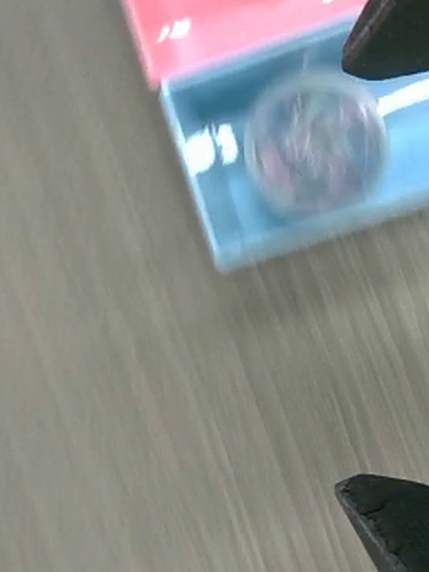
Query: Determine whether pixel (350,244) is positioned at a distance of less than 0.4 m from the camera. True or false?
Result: True.
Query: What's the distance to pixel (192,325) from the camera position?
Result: It's roughly 0.336 m from the lens.
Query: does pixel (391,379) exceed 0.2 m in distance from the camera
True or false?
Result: True.
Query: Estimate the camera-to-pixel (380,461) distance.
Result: I'd say 0.321 m.
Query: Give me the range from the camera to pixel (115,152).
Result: It's about 0.340 m away.
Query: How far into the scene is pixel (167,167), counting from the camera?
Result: Estimated at 0.335 m.
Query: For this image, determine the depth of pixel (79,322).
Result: The depth is 0.349 m.
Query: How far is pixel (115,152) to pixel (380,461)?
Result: That's roughly 0.204 m.
